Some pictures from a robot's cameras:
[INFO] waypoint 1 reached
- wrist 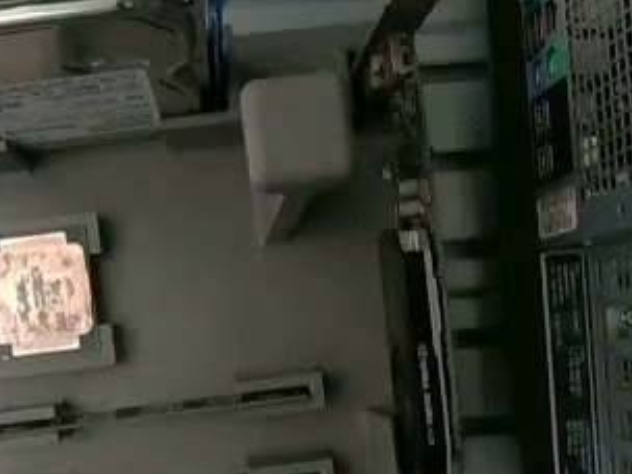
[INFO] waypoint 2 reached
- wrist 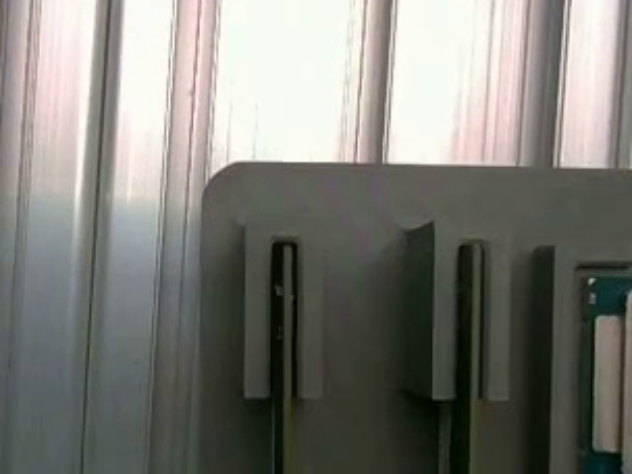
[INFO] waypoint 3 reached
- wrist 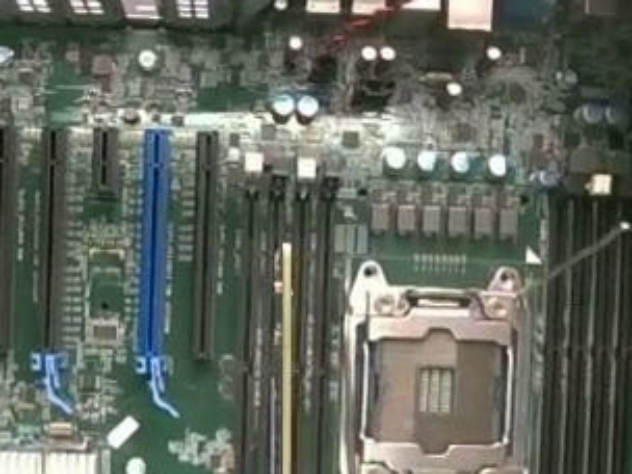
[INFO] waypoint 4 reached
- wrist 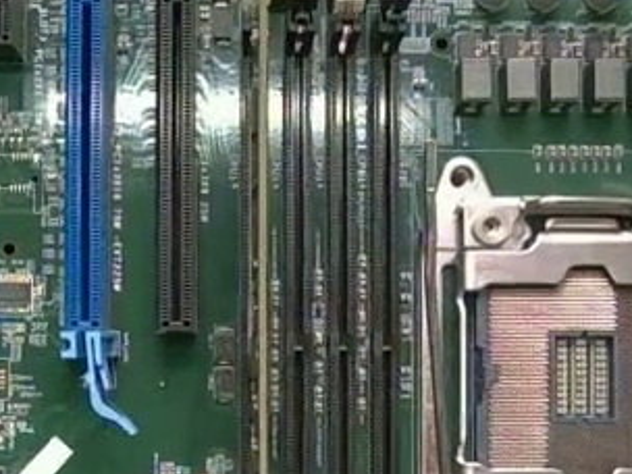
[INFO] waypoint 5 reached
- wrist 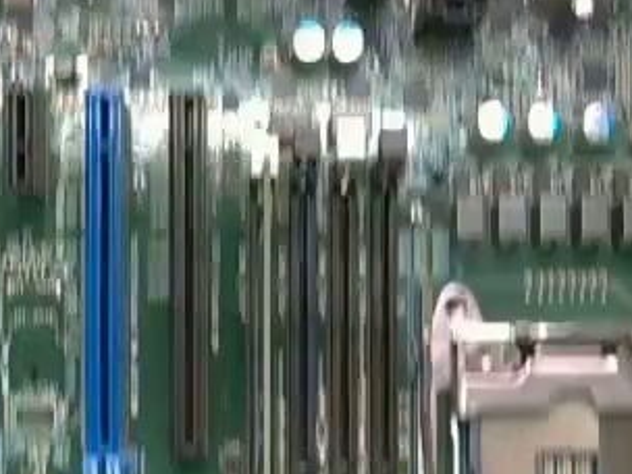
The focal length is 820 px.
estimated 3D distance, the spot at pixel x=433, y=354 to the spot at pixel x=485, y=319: 16 millimetres
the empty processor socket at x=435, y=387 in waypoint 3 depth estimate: 336 millimetres
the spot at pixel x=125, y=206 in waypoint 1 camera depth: 351 millimetres
